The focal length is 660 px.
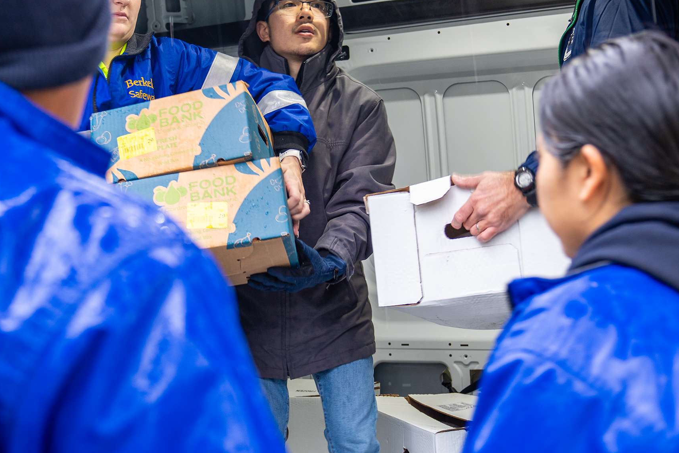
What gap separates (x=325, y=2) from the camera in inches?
107

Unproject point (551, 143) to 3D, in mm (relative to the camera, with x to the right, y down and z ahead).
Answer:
(292, -114, 918)

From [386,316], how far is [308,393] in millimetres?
881

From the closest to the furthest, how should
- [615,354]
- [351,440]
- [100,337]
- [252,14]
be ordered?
[100,337], [615,354], [351,440], [252,14]

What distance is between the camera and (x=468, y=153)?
11.6ft

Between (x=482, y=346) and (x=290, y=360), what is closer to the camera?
(x=290, y=360)

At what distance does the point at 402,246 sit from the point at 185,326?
1.43m

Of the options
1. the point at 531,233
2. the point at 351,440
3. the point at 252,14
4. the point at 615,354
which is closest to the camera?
the point at 615,354

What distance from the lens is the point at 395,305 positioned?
6.17 ft

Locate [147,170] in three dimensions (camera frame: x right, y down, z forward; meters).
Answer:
(-0.54, -0.16, 1.86)

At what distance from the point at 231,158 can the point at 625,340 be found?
1.26 m

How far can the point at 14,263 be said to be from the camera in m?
0.46

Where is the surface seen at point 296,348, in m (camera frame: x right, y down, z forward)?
(-0.15, 0.43, 2.33)

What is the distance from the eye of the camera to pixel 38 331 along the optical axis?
0.44 metres

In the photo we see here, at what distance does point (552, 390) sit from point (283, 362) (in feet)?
5.50

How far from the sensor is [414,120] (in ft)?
11.8

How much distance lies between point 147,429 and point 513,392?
0.45 m

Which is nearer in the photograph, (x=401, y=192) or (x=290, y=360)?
(x=401, y=192)

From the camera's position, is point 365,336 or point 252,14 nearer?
point 365,336

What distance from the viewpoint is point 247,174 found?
182 centimetres

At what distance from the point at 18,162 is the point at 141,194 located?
1.40 m

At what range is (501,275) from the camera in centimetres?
178

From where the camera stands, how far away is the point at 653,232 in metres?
0.80
